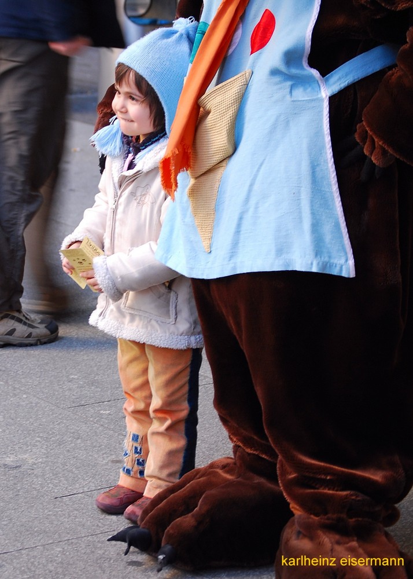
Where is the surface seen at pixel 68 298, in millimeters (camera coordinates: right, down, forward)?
(-766, 50, 9883)

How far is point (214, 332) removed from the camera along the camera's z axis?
5.00 meters

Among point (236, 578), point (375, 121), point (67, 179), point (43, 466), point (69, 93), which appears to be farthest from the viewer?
point (67, 179)

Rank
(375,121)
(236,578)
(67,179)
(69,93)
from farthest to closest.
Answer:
(67,179) > (69,93) > (236,578) > (375,121)

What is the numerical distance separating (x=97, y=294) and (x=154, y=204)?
196 inches

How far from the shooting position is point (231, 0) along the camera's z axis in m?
4.62

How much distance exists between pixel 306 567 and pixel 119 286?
1.35 m

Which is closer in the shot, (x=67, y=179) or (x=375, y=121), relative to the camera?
(x=375, y=121)

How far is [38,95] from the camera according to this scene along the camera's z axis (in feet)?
28.1

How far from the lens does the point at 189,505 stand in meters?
5.13

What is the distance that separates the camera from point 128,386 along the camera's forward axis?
19.4 feet

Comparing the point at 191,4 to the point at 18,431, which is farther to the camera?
the point at 18,431

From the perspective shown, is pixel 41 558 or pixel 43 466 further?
pixel 43 466

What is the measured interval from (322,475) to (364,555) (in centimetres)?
24

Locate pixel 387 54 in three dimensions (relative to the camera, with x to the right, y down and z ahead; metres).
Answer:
(0.45, -0.58, 4.39)

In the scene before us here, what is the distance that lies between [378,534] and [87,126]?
16.1m

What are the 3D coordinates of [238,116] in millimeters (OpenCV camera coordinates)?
(84, -451, 4637)

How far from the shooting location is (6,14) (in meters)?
8.31

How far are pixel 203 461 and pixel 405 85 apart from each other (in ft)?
9.06

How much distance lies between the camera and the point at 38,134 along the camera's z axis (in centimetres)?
870

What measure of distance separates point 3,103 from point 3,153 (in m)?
0.30

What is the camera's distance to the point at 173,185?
4918 millimetres

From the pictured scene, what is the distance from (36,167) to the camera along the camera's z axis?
8.85 m
